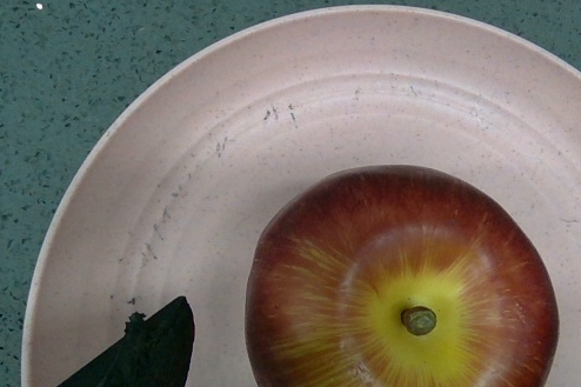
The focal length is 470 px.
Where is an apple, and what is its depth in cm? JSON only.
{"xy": [403, 324], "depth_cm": 9.8}
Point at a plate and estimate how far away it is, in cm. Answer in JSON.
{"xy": [307, 95], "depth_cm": 18.2}
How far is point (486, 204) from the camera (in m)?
0.11
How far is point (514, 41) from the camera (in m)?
0.18
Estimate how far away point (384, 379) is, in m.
0.10
